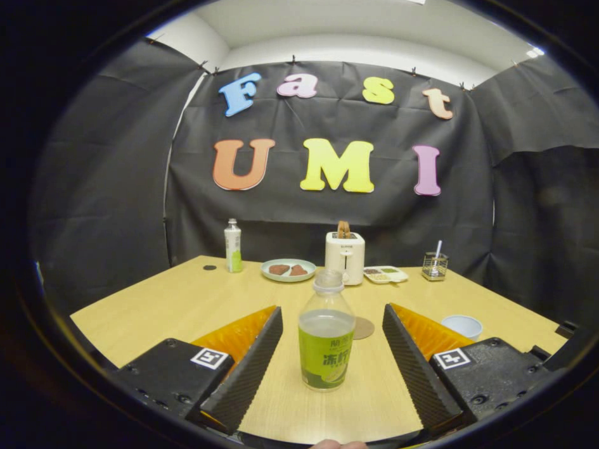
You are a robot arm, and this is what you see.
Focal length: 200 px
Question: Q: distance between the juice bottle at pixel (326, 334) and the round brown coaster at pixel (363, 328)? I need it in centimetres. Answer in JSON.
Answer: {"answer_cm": 25.5}

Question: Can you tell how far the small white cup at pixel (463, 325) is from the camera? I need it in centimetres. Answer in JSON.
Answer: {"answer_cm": 20.3}

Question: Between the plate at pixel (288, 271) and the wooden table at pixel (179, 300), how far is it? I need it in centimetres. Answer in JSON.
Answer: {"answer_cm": 41.6}

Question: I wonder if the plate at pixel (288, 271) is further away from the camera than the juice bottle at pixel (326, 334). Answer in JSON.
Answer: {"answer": true}

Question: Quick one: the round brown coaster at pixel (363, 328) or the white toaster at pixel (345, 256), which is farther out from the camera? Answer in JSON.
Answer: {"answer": "white toaster"}

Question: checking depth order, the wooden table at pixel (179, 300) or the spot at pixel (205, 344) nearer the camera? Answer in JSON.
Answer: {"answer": "spot at pixel (205, 344)"}

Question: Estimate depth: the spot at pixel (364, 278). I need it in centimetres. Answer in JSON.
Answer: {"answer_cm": 66.4}

